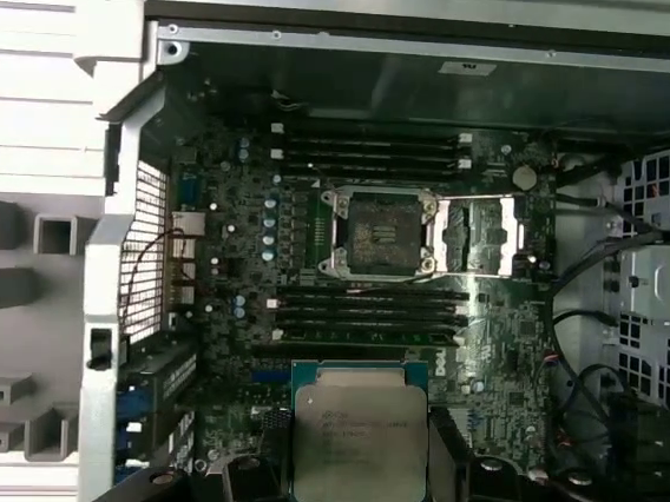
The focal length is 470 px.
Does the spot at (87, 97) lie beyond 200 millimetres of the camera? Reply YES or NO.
YES.

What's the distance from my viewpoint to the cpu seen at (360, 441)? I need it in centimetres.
Around 15.0 centimetres.

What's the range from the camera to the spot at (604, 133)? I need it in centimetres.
Roughly 38.6 centimetres.

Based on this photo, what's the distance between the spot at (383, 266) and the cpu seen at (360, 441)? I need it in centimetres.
It comes to 23.3 centimetres.

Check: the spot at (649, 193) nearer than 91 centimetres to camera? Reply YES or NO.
YES.

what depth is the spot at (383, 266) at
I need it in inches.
Maybe 14.8 inches.

